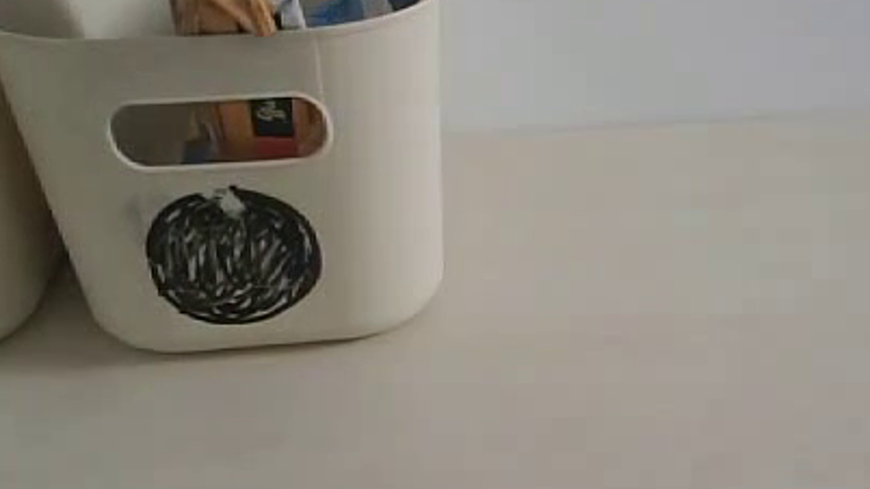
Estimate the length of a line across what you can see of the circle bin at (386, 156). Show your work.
Actual size: about 16.1 cm
Edge pixels: (17, 127), (439, 121)
Apparent size = sqrt((439 - 17)^2 + (127 - 121)^2) = 422 px
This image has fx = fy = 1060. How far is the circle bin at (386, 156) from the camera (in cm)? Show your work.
Distance = focal length * actual size / apparent size = 1060 * 16.1 / 422 = 40.4 cm
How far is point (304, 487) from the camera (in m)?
0.40
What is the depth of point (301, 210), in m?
0.43
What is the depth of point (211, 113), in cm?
42.6
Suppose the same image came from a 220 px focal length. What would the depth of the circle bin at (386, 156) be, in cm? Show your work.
Distance = focal length * actual size / apparent size = 220 * 16.1 / 422 = 8.4 cm
